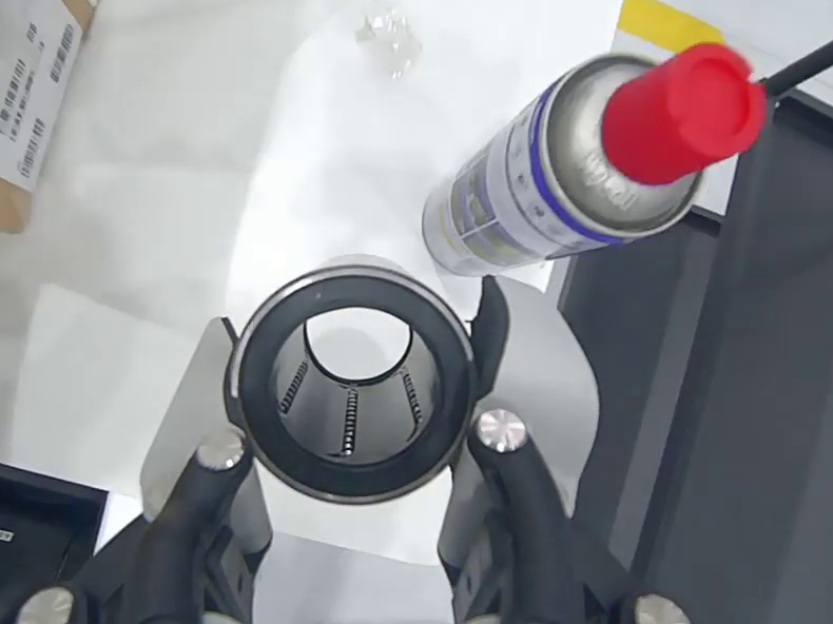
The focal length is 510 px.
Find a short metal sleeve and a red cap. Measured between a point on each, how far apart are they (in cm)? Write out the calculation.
Short metal sleeve: pixel (356, 391), depth ≈ 13.6 cm
Red cap: pixel (680, 113), depth ≈ 12.8 cm
Difference in the image plane ≈ 11.4 cm
Depth difference = 13.6 - 12.8 = 0.8 cm
Total distance = √(difference in the image plane² + depth difference²) = √(11.4² + 0.8²) = 11.4 cm
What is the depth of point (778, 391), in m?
0.56
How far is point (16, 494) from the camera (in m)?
0.64
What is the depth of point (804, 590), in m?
0.57
